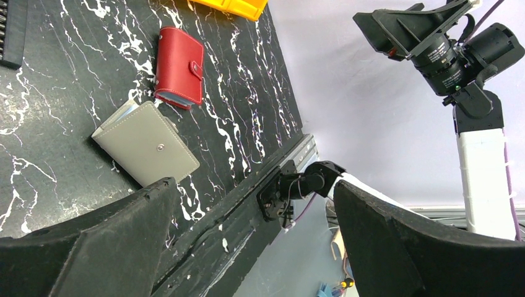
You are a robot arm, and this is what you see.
<question>Is the red wallet located at (181, 51) right of the gripper or left of it?</question>
<answer>The answer is left.</answer>
<question>Is the card holder located at (137, 137) found on the right side of the jaws from the camera's view? (yes/no)</question>
<answer>No</answer>
<question>Suppose you drive the end effector forward by 10cm. Would you still come up short of the red wallet located at (181, 51)? (yes/no)</question>
<answer>Yes</answer>
<question>Measured only along the gripper's pointing direction, how far away from the fingertips is the card holder located at (137, 137)?</question>
<answer>Roughly 12.5cm.</answer>
